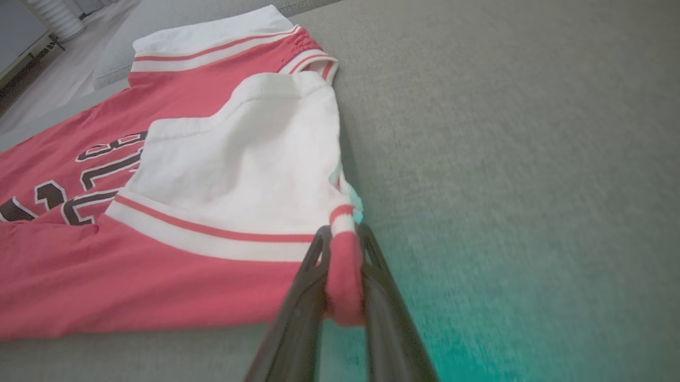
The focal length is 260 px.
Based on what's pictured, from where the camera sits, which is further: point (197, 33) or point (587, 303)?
point (197, 33)

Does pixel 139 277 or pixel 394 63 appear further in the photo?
pixel 394 63

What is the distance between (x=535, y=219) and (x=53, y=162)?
1.080 ft

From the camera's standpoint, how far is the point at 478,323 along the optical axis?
98mm

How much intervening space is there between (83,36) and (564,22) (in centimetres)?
357.9

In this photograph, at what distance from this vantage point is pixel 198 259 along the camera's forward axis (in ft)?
0.399

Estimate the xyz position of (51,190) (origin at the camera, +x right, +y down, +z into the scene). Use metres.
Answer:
(-0.208, -0.016, 0.179)

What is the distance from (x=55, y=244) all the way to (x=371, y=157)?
0.186 meters

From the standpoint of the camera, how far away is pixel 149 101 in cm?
21.7

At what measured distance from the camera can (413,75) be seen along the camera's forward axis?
17.1 centimetres

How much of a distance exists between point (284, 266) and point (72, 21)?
12.456 feet

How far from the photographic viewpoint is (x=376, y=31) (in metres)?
0.213

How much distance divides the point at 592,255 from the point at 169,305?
179 mm

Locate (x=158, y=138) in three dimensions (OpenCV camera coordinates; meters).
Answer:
(-0.115, -0.047, 0.164)

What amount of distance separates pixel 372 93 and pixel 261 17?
6.30 inches

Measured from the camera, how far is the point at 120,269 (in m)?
0.126

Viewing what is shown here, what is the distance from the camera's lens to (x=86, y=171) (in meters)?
0.181

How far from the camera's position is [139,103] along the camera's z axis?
222mm

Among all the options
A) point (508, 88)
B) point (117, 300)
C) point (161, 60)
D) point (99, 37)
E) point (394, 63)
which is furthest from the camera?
point (99, 37)

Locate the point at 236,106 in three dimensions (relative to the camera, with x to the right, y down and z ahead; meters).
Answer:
(-0.061, -0.063, 0.153)

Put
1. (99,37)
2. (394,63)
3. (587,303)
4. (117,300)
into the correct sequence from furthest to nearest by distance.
(99,37)
(394,63)
(117,300)
(587,303)

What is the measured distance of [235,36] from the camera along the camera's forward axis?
8.81 inches

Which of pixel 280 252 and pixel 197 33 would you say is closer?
pixel 280 252
